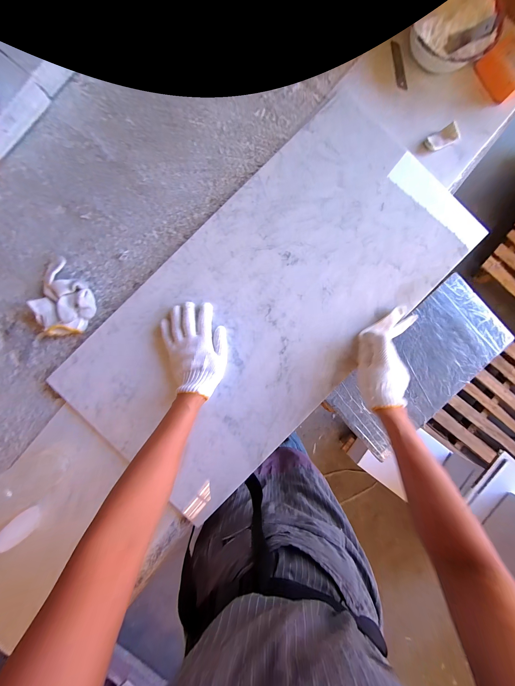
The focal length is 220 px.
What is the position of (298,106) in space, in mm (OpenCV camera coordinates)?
(83, -482, 442)

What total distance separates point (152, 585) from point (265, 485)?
132.6cm

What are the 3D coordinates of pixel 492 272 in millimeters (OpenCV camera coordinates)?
(1225, -366, 1133)

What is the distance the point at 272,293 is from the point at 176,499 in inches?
17.05

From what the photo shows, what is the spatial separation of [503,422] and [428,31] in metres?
1.52

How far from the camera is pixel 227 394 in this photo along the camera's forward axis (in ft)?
1.36

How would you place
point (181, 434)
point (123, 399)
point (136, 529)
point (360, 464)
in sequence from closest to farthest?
1. point (136, 529)
2. point (181, 434)
3. point (123, 399)
4. point (360, 464)

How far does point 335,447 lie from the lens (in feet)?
4.14

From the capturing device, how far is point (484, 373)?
1.10 meters

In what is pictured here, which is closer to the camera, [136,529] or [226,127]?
[136,529]

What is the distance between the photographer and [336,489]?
1157 mm

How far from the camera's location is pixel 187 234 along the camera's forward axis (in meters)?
0.44

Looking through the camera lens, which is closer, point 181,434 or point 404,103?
point 181,434

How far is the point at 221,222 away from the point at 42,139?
39.1 centimetres

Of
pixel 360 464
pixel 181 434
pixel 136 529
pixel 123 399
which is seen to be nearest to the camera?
pixel 136 529

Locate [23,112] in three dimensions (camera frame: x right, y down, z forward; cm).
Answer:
(-43.2, -42.5, 40.1)

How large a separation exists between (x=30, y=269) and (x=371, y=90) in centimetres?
76.4

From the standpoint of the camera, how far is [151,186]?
1.436 feet

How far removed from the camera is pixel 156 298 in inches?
16.34

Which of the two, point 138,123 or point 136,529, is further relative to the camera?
point 138,123

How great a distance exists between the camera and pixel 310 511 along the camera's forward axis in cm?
48.0

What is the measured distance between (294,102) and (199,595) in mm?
906

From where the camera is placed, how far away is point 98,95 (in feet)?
1.43
